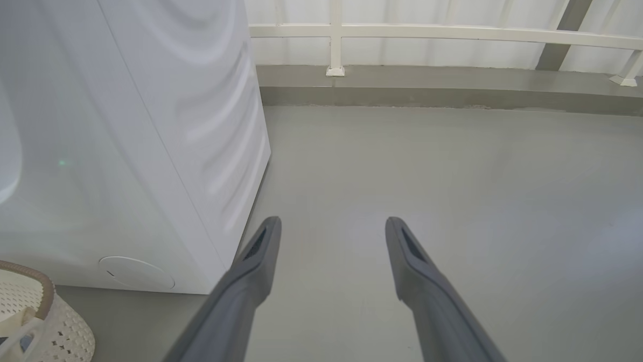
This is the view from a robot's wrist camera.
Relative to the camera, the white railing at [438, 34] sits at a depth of 33.6 in.
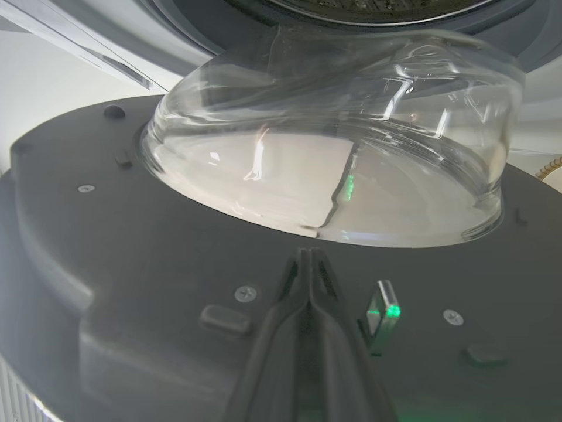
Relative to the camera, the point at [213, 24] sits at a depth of 11.8 in.
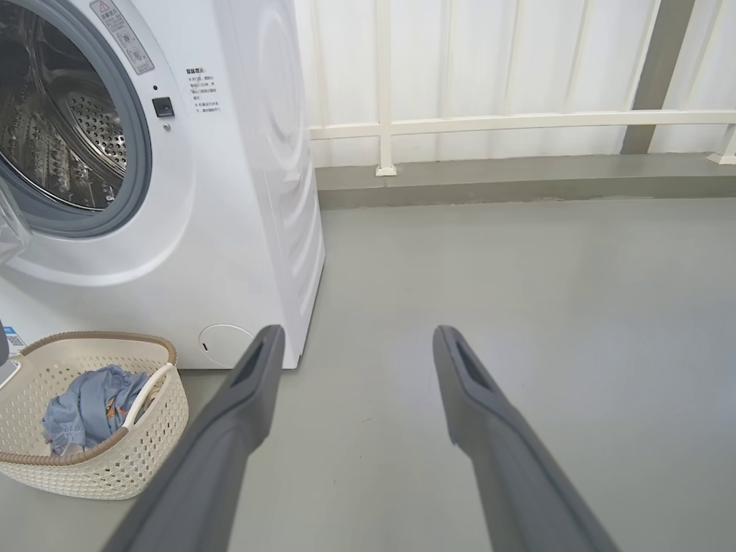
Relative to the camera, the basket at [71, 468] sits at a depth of 16.1 in.
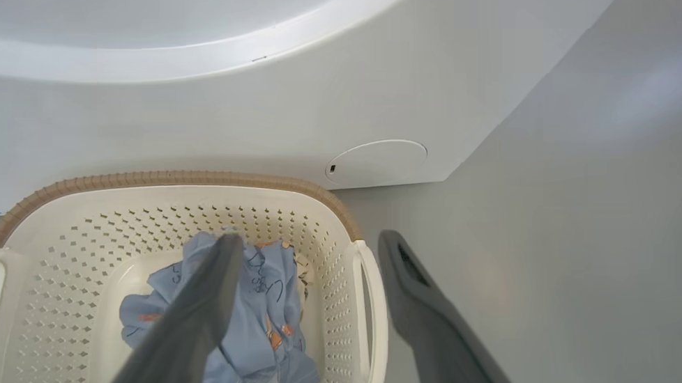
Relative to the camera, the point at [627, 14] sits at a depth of 28.0 in.
